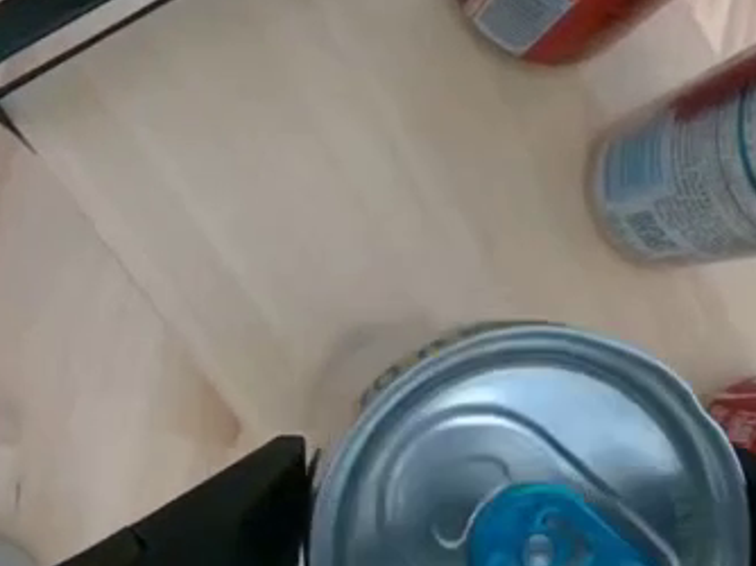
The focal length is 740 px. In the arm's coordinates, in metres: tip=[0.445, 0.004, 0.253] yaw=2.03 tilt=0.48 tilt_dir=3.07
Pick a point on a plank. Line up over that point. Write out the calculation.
Plank: at (281, 193)
Going straight down, the gripper lands at: (503, 461)
Gap right in the image ≈ -0.027 m
Gap up in the image ≈ 0.063 m
Image right, in the arm's axes = (cos(yaw), sin(yaw)) = (cos(2.03), sin(2.03)) = (-0.443, 0.896)
Image up, in the arm's axes = (-sin(yaw), cos(yaw)) = (-0.896, -0.443)
Move = gap right × image right + gap up × image up = -0.027 × (-0.443, 0.896) + 0.063 × (-0.896, -0.443) = (-0.044, -0.052) m
Goal = tip + move = (0.445, 0.004) + (-0.044, -0.052) = (0.401, -0.048) m
Length of the move = √((-0.044)² + (-0.052)²) = 0.068 m
Lined up before the move (within 0.02 m)? 0.068 ≥ 0.02, so no
